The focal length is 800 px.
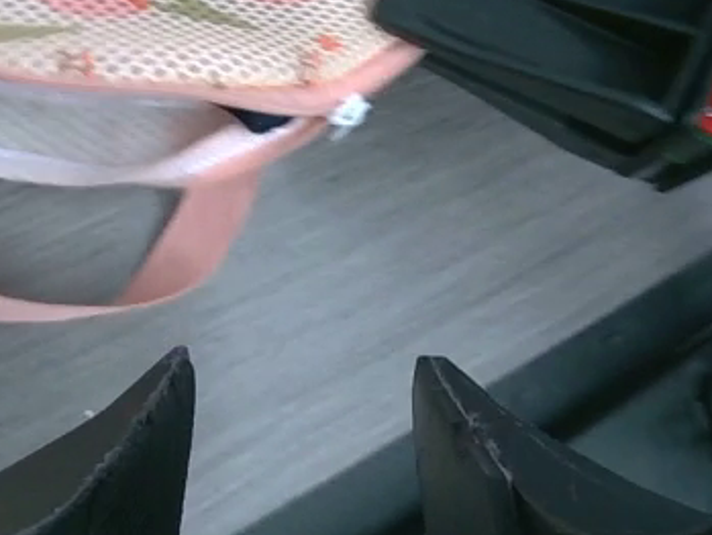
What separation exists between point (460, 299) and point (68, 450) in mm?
219

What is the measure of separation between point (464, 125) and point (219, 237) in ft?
0.350

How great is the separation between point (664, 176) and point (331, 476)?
0.145 meters

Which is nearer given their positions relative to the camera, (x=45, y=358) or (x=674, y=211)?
(x=45, y=358)

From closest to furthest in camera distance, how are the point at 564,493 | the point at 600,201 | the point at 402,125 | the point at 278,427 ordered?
the point at 564,493
the point at 278,427
the point at 402,125
the point at 600,201

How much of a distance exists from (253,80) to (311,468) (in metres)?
0.136

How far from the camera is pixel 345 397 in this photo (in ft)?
0.919

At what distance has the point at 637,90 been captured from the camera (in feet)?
0.668

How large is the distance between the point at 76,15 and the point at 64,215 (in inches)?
2.72

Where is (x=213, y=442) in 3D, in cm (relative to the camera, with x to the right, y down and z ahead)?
(-4.6, 5.6, 25.7)

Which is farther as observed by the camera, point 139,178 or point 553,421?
point 553,421

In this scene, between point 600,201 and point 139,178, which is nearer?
point 139,178

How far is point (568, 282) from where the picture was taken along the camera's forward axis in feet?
1.079

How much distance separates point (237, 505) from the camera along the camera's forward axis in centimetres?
26.1

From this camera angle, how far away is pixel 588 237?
33.4 centimetres

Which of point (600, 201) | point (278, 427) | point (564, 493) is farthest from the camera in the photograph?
point (600, 201)

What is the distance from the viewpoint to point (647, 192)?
1.150ft

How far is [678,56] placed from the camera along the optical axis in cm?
20.3

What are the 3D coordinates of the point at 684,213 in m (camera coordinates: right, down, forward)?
(0.146, -0.024, 0.362)

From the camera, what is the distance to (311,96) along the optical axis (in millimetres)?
208

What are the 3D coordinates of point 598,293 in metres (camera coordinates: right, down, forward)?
(0.101, 0.011, 0.337)

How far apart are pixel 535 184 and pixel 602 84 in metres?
0.117

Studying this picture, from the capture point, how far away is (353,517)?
11.29 inches
